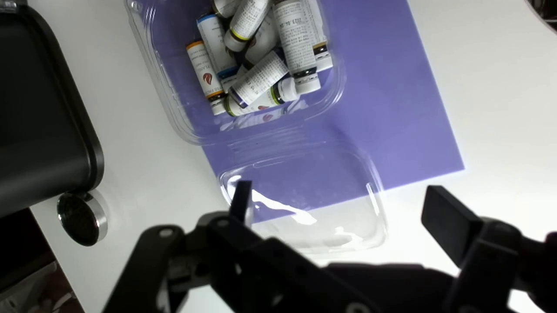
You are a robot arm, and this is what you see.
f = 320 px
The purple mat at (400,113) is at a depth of 29.3 cm.
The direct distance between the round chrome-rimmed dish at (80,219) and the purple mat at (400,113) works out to 49.2 cm.
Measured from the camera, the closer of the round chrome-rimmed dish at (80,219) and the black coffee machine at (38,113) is the black coffee machine.
